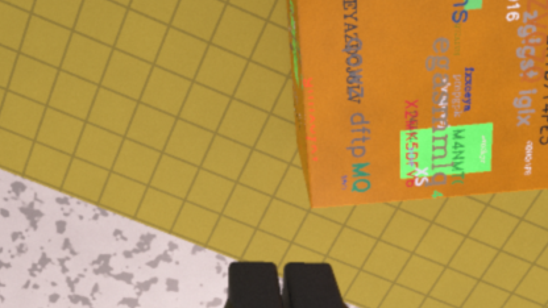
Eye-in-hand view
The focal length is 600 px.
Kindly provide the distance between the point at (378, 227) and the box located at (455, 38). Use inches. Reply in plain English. Straight-line distance, the point at (378, 227) to the box located at (455, 38): 6.2 inches.
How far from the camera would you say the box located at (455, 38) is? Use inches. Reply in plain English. The estimated depth of the box located at (455, 38) from the camera is 10.0 inches.
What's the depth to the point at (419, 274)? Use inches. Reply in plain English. In camera coordinates, the point at (419, 274) has a depth of 15.6 inches.
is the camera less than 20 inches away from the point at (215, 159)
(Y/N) Y
